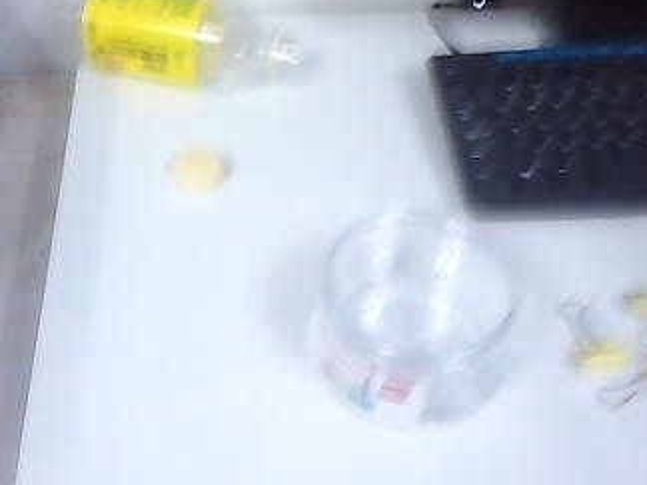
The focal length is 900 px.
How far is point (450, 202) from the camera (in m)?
0.578
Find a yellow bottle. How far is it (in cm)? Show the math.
Position in the image: (142, 32)
Edges: (83, 23), (296, 55)
Apparent size = √((296 − 83)² + (55 − 23)²) = 215 px
Physical size ≈ 15.2 cm
Distance = focal length × physical size / apparent size = 900 × 15.2 / 215 = 63.6 cm
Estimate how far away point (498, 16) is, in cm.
72.9
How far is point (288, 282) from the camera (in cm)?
53.1
